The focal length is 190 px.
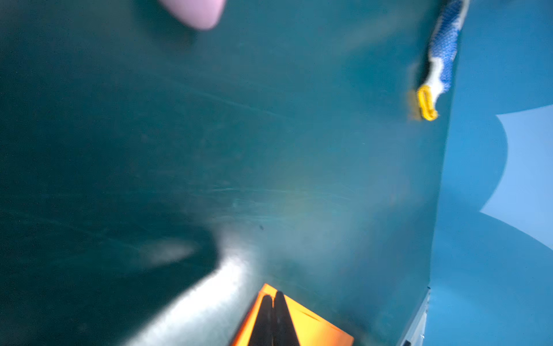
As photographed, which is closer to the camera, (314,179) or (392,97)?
(314,179)

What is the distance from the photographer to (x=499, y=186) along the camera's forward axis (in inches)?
16.83

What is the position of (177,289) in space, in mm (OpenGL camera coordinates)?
(-45, -45, -91)

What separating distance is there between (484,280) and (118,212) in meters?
0.73

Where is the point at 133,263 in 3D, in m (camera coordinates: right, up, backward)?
(-0.057, -0.029, -0.078)

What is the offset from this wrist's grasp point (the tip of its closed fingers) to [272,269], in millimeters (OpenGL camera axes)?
(0, -2, -37)

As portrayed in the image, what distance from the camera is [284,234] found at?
5.26 inches

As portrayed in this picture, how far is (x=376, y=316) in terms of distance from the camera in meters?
0.29

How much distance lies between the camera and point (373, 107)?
192 mm

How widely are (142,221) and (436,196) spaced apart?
60.0cm

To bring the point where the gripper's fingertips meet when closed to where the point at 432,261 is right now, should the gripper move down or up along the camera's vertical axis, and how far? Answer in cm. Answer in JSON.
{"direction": "down", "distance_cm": 14.3}

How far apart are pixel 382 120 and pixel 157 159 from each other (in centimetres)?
22.0

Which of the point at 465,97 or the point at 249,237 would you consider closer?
the point at 249,237

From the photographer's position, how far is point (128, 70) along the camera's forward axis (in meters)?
0.07

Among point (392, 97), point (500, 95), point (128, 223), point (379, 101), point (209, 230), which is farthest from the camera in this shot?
point (500, 95)

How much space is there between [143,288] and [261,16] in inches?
5.21

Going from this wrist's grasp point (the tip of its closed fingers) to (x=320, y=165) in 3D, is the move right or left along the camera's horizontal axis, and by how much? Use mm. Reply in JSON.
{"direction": "right", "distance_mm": 37}

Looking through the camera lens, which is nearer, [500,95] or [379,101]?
[379,101]

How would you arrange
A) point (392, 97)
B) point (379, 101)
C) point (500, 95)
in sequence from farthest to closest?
point (500, 95)
point (392, 97)
point (379, 101)

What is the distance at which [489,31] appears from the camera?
404mm

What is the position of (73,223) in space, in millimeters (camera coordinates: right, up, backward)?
(-68, -12, -65)

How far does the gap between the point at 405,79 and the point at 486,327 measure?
642 mm

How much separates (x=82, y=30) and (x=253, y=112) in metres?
0.07

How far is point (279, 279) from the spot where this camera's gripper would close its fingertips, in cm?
4.4

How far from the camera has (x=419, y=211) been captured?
0.37 m

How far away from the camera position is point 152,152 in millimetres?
77

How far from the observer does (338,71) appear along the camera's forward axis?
0.15m
